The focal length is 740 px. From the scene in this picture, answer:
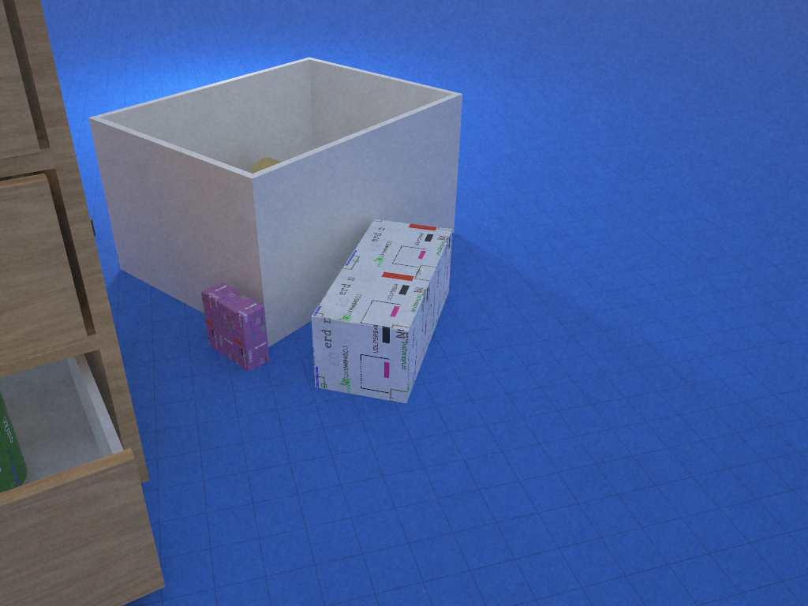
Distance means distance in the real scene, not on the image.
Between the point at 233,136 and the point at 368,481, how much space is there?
0.63 metres

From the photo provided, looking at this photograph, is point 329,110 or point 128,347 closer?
point 128,347

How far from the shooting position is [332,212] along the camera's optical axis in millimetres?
915

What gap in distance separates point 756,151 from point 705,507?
103.7cm

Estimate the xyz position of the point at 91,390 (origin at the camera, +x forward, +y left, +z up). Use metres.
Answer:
(0.624, 0.262, -0.074)

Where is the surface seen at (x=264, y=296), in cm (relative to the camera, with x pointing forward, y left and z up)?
(86.7, 16.2, 0.8)

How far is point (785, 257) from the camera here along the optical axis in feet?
3.70

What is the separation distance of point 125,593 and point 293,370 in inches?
13.23

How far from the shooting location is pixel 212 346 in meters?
0.90

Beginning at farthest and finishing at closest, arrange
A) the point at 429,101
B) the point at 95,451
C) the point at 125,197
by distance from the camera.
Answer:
the point at 429,101 > the point at 125,197 > the point at 95,451

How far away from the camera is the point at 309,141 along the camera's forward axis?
49.77 inches

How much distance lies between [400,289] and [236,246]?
0.646 feet

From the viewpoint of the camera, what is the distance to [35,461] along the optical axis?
0.71 meters

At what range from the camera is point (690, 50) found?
221.4 cm

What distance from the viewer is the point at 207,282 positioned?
92.8 centimetres

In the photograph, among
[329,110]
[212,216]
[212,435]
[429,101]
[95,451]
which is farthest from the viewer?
[329,110]

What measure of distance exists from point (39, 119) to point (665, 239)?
92.4cm

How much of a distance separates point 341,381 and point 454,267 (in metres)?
0.32

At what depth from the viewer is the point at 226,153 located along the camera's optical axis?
3.694 ft

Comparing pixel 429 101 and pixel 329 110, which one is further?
pixel 329 110

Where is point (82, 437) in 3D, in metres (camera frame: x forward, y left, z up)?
(0.739, 0.320, -0.134)

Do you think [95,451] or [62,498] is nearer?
[62,498]

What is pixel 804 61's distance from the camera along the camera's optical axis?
2124mm
